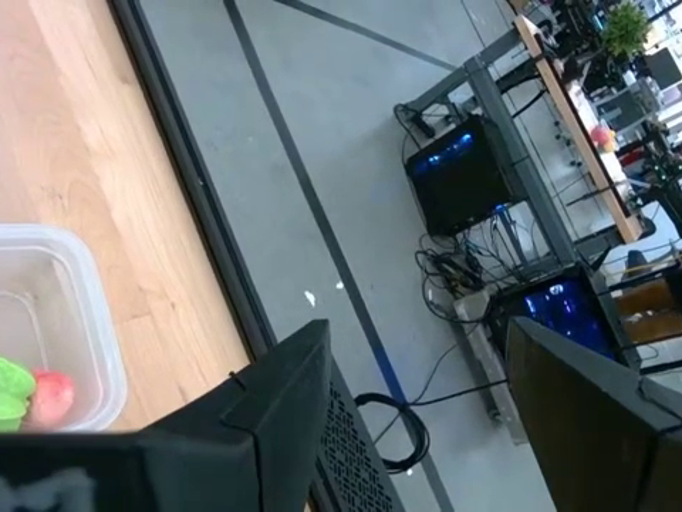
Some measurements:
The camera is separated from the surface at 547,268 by 2.34 m.
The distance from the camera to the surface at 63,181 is 0.34 m.
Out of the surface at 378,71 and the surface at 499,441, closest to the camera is the surface at 499,441.
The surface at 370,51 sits 2.73 m from the camera.
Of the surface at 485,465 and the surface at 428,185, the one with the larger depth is the surface at 428,185.
